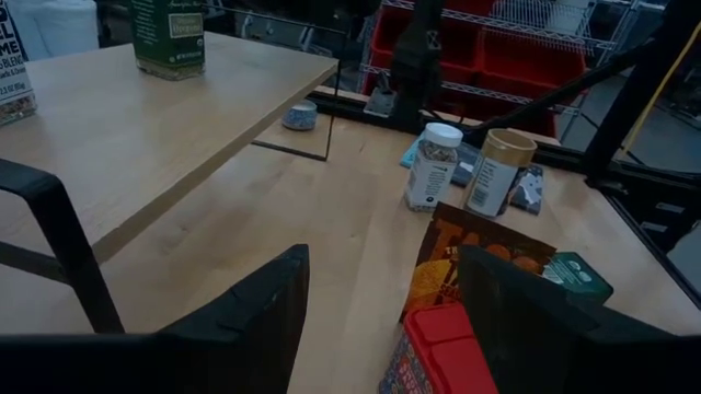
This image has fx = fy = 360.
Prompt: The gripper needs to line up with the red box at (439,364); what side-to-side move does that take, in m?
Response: right: 0.036 m

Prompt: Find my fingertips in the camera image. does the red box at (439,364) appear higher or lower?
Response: lower

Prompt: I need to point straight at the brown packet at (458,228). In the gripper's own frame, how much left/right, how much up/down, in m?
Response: right: 0.062 m; down: 0.046 m

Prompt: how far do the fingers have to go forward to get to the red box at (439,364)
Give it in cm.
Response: approximately 5.1 cm

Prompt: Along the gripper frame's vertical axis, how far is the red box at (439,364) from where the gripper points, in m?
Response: down: 0.091 m

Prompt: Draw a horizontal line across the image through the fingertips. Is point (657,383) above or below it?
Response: below

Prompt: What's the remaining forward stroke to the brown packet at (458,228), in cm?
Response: approximately 12.7 cm

